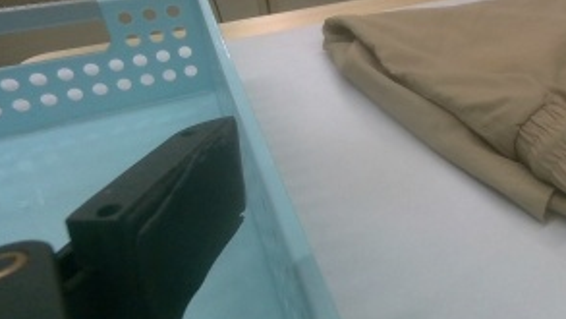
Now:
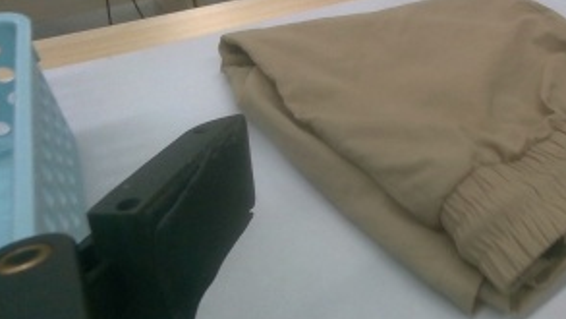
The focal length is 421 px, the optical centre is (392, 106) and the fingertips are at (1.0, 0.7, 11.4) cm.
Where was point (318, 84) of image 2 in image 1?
[407, 53]
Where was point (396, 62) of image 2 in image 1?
[472, 42]
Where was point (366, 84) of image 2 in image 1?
[446, 56]
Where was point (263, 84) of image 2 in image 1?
[362, 51]
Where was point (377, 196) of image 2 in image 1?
[461, 130]
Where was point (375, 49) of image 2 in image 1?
[453, 32]
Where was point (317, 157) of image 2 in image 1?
[409, 103]
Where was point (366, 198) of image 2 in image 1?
[451, 133]
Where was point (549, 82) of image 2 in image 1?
out of view
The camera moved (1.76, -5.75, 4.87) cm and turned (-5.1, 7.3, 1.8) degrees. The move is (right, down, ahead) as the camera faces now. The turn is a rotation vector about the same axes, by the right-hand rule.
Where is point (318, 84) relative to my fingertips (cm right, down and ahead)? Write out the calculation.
Match in image 1: (407, 53)
Lens distortion: small
With the camera's turn undone = (407, 53) rotated by (5.1, -7.3, -1.8) degrees = (351, 14)
Shift in y = 14 - 84 = -70 px
Pixels from centre = 14 - 106 = -92 px
Depth = (focal length · move down - pixels from centre · move ahead) / shift = (421 · (-5.75) - (-92) · 4.87) / (-70) = (-2420.75 - (-448.04)) / (-70) = -1972.71 / (-70) = 28.2 cm
Right of the camera = (x - centre x) · depth / focal length = (318 - 392) · 28.2 / 421 = -5.0 cm
Down from the camera = (y - centre y) · depth / focal length = (84 - 106) · 28.2 / 421 = -1.5 cm
Offset = (right, down, depth) - fingertips = (-5.0, -1.5, 28.2) - (1.0, 0.7, 11.4) = (-6.0, -2.2, 16.8) cm
Between the fingers? no
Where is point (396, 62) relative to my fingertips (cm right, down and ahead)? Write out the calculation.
Match in image 1: (472, 42)
Lens distortion: small
With the camera's turn undone = (472, 42) rotated by (5.1, -7.3, -1.8) degrees = (416, 3)
Shift in y = 3 - 62 = -59 px
Pixels from centre = 3 - 106 = -103 px
Depth = (focal length · move down - pixels from centre · move ahead) / shift = (421 · (-5.75) - (-103) · 4.87) / (-59) = (-2420.75 - (-501.61)) / (-59) = -1919.14 / (-59) = 32.5 cm
Right of the camera = (x - centre x) · depth / focal length = (396 - 392) · 32.5 / 421 = 0.3 cm
Down from the camera = (y - centre y) · depth / focal length = (62 - 106) · 32.5 / 421 = -3.4 cm
Offset = (right, down, depth) - fingertips = (0.3, -3.4, 32.5) - (1.0, 0.7, 11.4) = (-0.7, -4.1, 21.1) cm
Between the fingers? no
